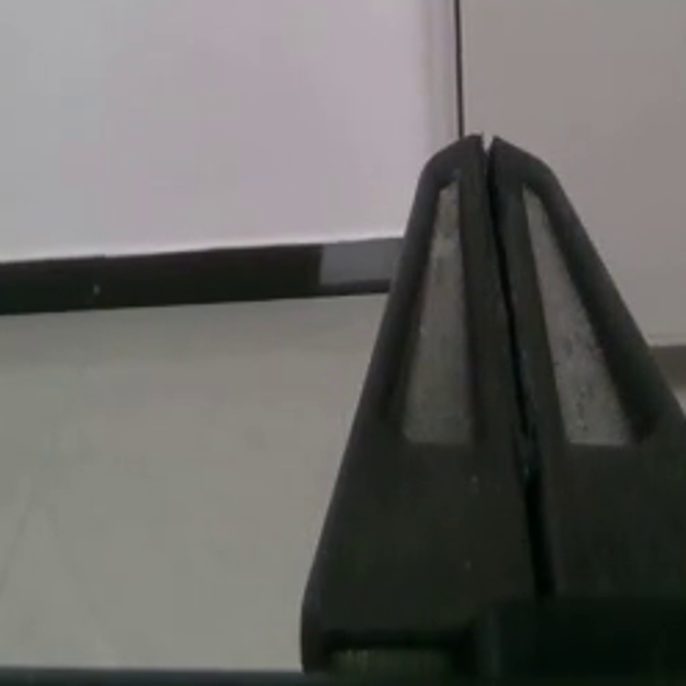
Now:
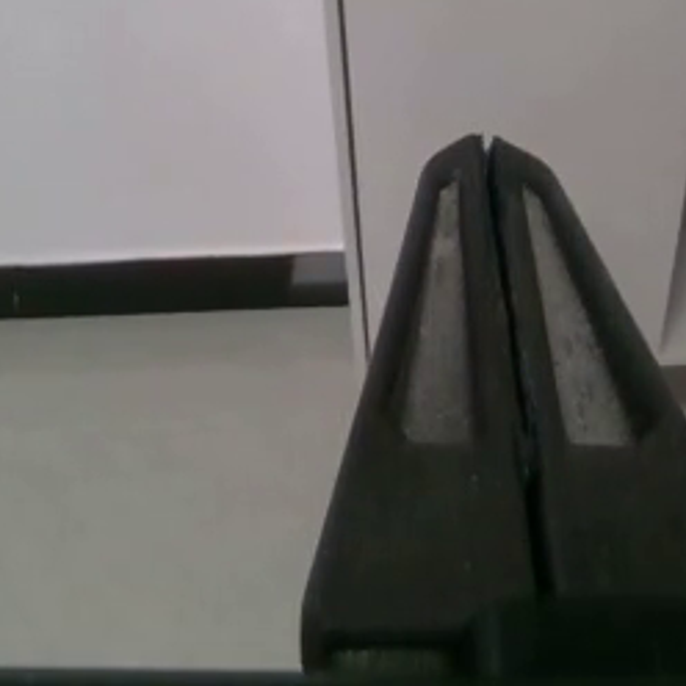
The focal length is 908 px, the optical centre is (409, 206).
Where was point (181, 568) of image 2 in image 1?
[282, 548]
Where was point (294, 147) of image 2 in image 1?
[374, 135]
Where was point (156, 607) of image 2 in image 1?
[261, 585]
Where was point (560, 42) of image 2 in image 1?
[668, 20]
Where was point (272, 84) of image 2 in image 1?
[353, 72]
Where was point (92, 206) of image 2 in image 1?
[175, 196]
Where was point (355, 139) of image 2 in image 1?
[464, 120]
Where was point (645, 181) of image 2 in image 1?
out of view
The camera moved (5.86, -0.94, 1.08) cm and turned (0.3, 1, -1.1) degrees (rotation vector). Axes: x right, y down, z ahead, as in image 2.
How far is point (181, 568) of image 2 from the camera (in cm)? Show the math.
Same point in image 1: (282, 548)
Lens distortion: small
Without the rotation = (282, 548) rotated by (-0.3, -1, 1.1) degrees = (259, 552)
Parallax in x = 259 - 181 = 78 px
Pixels from centre = 259 - 409 = -150 px
Depth = (focal length * move right - pixels from centre * move ahead) / parallax = (908 * 5.86 - (-150) * 1.08) / 78 = (5320.88 - (-162)) / 78 = 5482.88 / 78 = 70.3 cm
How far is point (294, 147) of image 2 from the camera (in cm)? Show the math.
Same point in image 1: (374, 135)
Lens distortion: small
Without the rotation = (374, 135) rotated by (-0.3, -1, 1.1) degrees = (359, 139)
Parallax in x = 359 - 294 = 65 px
Pixels from centre = 359 - 409 = -50 px
Depth = (focal length * move right - pixels from centre * move ahead) / parallax = (908 * 5.86 - (-50) * 1.08) / 65 = (5320.88 - (-54)) / 65 = 5374.88 / 65 = 82.7 cm
